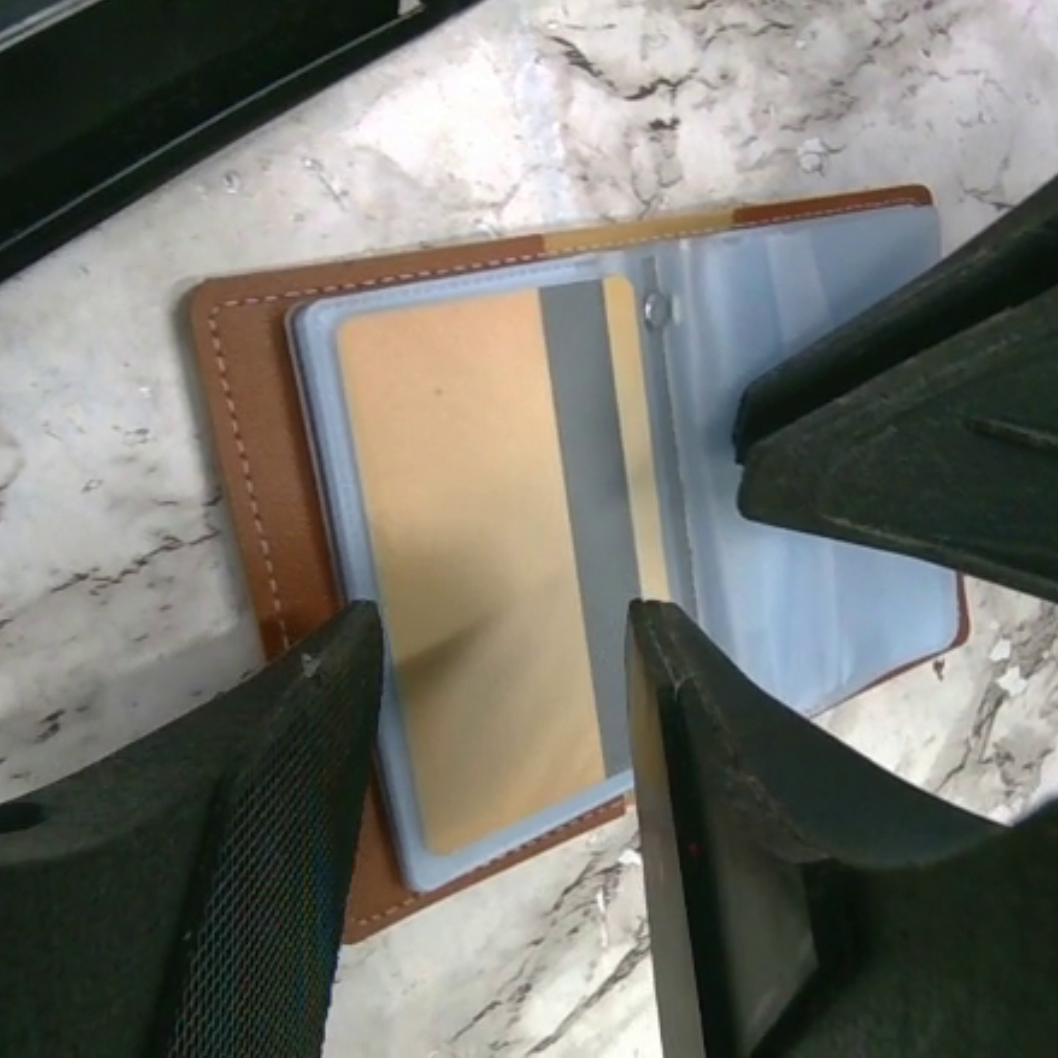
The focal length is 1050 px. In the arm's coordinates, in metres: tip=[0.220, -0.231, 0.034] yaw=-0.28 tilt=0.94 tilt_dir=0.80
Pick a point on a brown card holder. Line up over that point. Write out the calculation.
Brown card holder: at (242, 304)
Where the gripper would land: (445, 603)
Error right in the picture ≈ -0.030 m
Error up in the picture ≈ 0.046 m
Picture right, in the arm's axes = (cos(yaw), sin(yaw)) = (cos(-0.28), sin(-0.28)) = (0.961, -0.276)
Picture up, in the arm's axes = (-sin(yaw), cos(yaw)) = (0.276, 0.961)
Move = error right × picture right + error up × picture up = -0.030 × (0.961, -0.276) + 0.046 × (0.276, 0.961) = (-0.016, 0.052) m
Goal = tip + move = (0.220, -0.231) + (-0.016, 0.052) = (0.204, -0.179) m
Length of the move = √((-0.016)² + 0.052²) = 0.054 m
Lined up before the move (within 0.02 m)? 0.054 ≥ 0.02, so no
